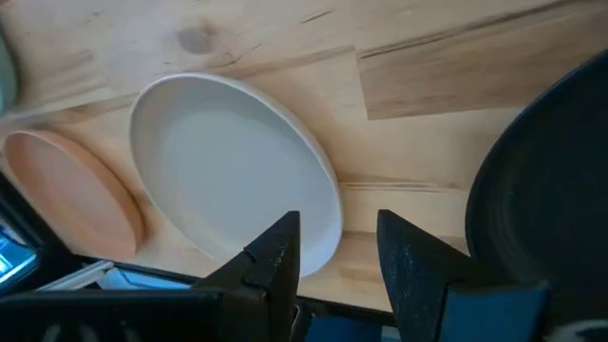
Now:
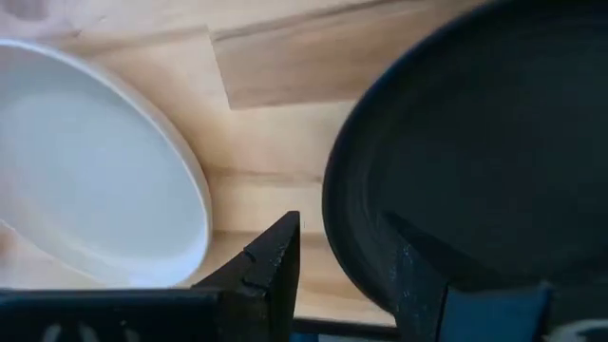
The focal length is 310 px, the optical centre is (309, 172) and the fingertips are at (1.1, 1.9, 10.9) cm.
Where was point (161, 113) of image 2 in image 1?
[302, 124]
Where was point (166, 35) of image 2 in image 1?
[314, 56]
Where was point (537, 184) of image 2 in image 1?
out of view
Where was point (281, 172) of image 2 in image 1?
[416, 178]
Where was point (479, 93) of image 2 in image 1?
out of view
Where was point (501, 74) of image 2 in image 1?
out of view
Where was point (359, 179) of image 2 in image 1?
[502, 186]
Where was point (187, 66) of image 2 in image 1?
[330, 83]
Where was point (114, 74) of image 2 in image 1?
[264, 92]
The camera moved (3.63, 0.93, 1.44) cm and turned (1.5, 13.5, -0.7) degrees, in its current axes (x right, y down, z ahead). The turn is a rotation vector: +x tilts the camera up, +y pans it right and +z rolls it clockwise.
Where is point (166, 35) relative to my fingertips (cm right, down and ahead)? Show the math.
Match in image 1: (314, 56)
Lens distortion: small
Without the rotation = (314, 56) rotated by (-1.5, -13.5, 0.7) degrees = (242, 62)
Shift in x = 242 − 166 = 76 px
Pixels from centre = 242 − 309 = -67 px
Depth = (focal length × move right − pixels from centre × move ahead) / shift = (310 × 3.63 − (-67) × 1.44) / 76 = (1125.3 − (-96.48)) / 76 = 1221.78 / 76 = 16.1 cm
Right of the camera = (x − centre x) × depth / focal length = (166 − 309) × 16.1 / 310 = -7.4 cm
Down from the camera = (y − centre y) × depth / focal length = (35 − 172) × 16.1 / 310 = -7.1 cm
Offset = (right, down, depth) − fingertips = (-7.4, -7.1, 16.1) − (1.1, 1.9, 10.9) = (-8.5, -9.0, 5.2) cm
Would the fingertips close on that exact spot? no
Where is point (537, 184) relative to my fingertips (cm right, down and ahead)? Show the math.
Match in image 1: out of view, so can't triangulate
Depth ≈ 15.1 cm
Right of the camera = (x − centre x) × depth / focal length = (537 − 309) × 15.1 / 310 = 11.1 cm
Down from the camera = (y − centre y) × depth / focal length = (184 − 172) × 15.1 / 310 = 0.6 cm
Offset = (right, down, depth) − fingertips = (11.1, 0.6, 15.1) − (1.1, 1.9, 10.9) = (10.0, -1.3, 4.2) cm
Would the fingertips close on that exact spot? no
